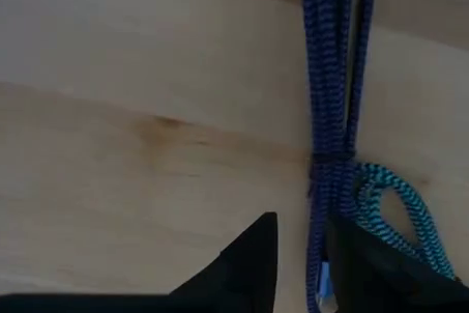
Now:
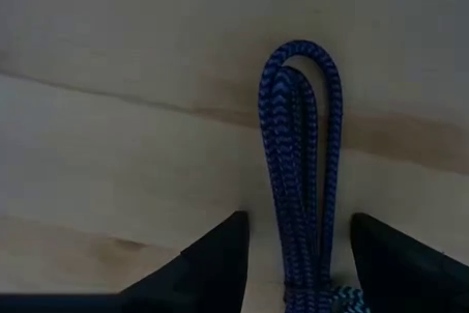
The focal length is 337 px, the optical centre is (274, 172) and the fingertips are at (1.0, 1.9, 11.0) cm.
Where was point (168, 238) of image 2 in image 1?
[208, 117]
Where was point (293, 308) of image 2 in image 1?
[319, 182]
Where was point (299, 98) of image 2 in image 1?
out of view
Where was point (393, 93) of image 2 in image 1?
out of view
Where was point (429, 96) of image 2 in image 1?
out of view
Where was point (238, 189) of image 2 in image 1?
[272, 66]
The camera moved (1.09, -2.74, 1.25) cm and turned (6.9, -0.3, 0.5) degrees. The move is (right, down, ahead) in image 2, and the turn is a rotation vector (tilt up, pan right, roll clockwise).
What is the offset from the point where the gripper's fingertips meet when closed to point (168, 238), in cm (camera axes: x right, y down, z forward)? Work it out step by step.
In image 1: (208, 117)
Lens distortion: small
Corrected for the turn = (208, 117) rotated by (-6.9, 0.3, -0.5) degrees = (210, 159)
Shift in y = 159 − 238 = -79 px
Pixels from centre = 159 − 172 = -13 px
Depth = (focal length × move down − pixels from centre × move ahead) ÷ shift = (337 × (-2.74) − (-13) × 1.25) ÷ (-79) = (-923.38 − (-16.25)) ÷ (-79) = -907.13 ÷ (-79) = 11.5 cm
Right of the camera = (x − centre x) × depth ÷ focal length = (168 − 274) × 11.5 ÷ 337 = -3.6 cm
Down from the camera = (y − centre y) × depth ÷ focal length = (238 − 172) × 11.5 ÷ 337 = 2.3 cm
Offset = (right, down, depth) − fingertips = (-3.6, 2.3, 11.5) − (1.0, 1.9, 11.0) = (-4.6, 0.4, 0.5) cm
Would the fingertips close on that exact spot? maybe
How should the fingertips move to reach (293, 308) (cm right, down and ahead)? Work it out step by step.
In image 1: (319, 182)
Lens distortion: small
Corrected for the turn = (319, 182) rotated by (-6.9, 0.3, -0.5) degrees = (322, 223)
Shift in y = 223 − 308 = -85 px
Pixels from centre = 223 − 172 = 51 px
Depth = (focal length × move down − pixels from centre × move ahead) ÷ shift = (337 × (-2.74) − 51 × 1.25) ÷ (-85) = (-923.38 − 63.75) ÷ (-85) = -987.13 ÷ (-85) = 11.6 cm
Right of the camera = (x − centre x) × depth ÷ focal length = (293 − 274) × 11.6 ÷ 337 = 0.7 cm
Down from the camera = (y − centre y) × depth ÷ focal length = (308 − 172) × 11.6 ÷ 337 = 4.7 cm
Offset = (right, down, depth) − fingertips = (0.7, 4.7, 11.6) − (1.0, 1.9, 11.0) = (-0.3, 2.8, 0.6) cm
Would the fingertips close on that exact spot? no
